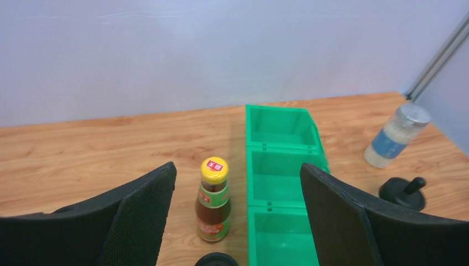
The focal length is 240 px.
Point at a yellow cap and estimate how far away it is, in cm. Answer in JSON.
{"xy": [214, 167], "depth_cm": 28.0}
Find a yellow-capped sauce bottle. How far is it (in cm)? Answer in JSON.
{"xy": [212, 202], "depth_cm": 30.5}
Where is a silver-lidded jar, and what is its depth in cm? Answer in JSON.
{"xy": [409, 120], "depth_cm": 44.6}
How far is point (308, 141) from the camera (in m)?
0.555
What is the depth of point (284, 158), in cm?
46.4
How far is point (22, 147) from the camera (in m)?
0.492
